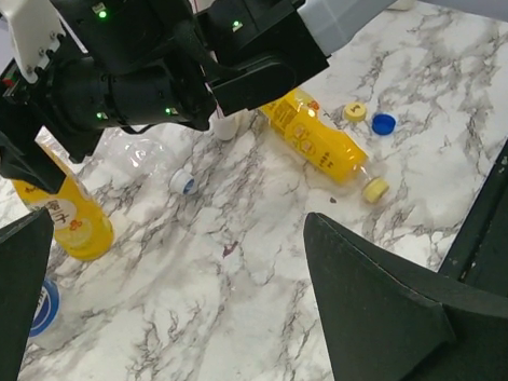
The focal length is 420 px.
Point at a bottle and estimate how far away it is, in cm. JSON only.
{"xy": [328, 148], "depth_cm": 52.9}
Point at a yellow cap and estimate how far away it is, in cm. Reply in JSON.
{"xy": [373, 191], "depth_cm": 50.9}
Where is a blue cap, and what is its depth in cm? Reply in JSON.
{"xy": [383, 121], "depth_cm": 59.3}
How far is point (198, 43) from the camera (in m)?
0.262
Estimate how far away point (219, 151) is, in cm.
62.1
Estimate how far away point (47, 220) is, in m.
0.140
